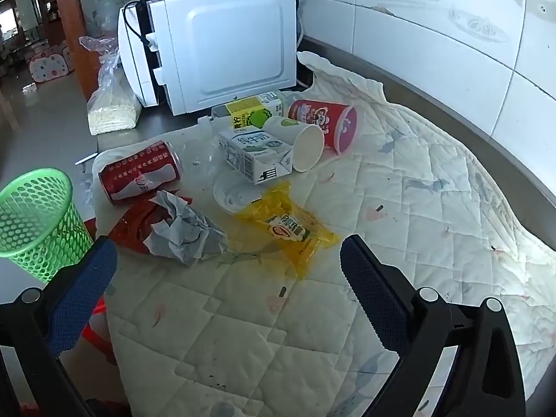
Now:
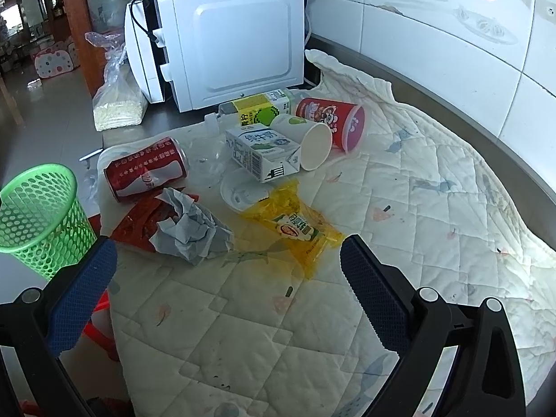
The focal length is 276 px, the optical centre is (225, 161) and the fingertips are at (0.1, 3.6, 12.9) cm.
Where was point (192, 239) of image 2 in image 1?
[186, 241]
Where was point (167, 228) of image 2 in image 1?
[161, 230]
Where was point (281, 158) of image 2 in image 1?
[273, 160]
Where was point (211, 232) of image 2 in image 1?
[205, 233]
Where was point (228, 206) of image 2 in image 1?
[221, 207]
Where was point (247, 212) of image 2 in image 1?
[240, 214]
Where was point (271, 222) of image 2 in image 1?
[264, 223]
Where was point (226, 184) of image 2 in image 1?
[219, 187]
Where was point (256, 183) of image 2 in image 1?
[249, 184]
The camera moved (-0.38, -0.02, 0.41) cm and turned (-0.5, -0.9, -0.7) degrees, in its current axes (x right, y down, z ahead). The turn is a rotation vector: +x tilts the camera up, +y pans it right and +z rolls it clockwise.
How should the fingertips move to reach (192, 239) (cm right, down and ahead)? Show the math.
In image 1: (186, 241)
Lens distortion: small
Without the rotation = (186, 241) rotated by (0.5, 0.9, 0.7) degrees = (190, 238)
Shift in x = 190 - 192 = -2 px, too small to triangulate
Depth ≈ 28.6 cm
Right of the camera ≈ -3.6 cm
Down from the camera ≈ 8.4 cm
Offset = (right, down, depth) - fingertips = (-3.6, 8.4, 28.6) - (0.1, 3.6, 12.9) = (-3.7, 4.8, 15.7) cm
Would the fingertips close on that exact spot? no
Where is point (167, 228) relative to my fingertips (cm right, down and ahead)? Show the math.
In image 1: (161, 230)
Lens distortion: small
Without the rotation = (161, 230) rotated by (0.5, 0.9, 0.7) degrees = (165, 226)
Shift in x = 165 - 167 = -2 px, too small to triangulate
Depth ≈ 27.7 cm
Right of the camera ≈ -6.1 cm
Down from the camera ≈ 7.0 cm
Offset = (right, down, depth) - fingertips = (-6.1, 7.0, 27.7) - (0.1, 3.6, 12.9) = (-6.2, 3.4, 14.8) cm
Would the fingertips close on that exact spot? no
